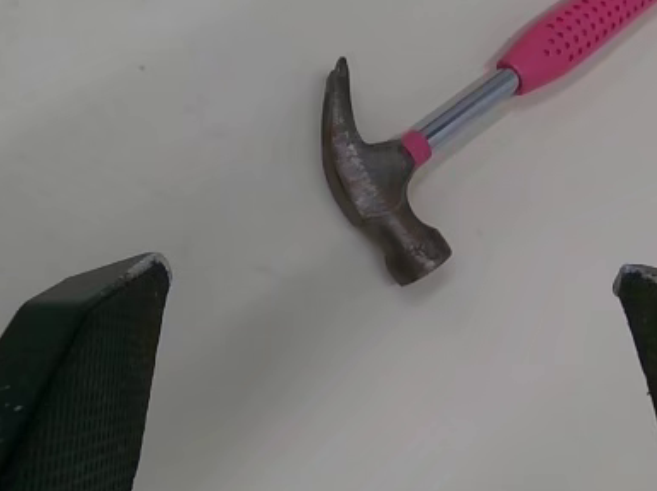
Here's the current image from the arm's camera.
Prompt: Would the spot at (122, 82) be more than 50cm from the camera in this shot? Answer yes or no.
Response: No

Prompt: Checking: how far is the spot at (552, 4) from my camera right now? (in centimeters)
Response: Roughly 24.2cm from the viewpoint.

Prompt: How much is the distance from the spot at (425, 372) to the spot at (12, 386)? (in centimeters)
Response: 16.5cm

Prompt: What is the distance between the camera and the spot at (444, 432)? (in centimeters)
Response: 21.2cm.

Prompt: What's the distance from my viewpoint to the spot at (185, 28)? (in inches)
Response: 8.4in from the camera.

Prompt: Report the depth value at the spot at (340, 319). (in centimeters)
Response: Roughly 21.2cm.

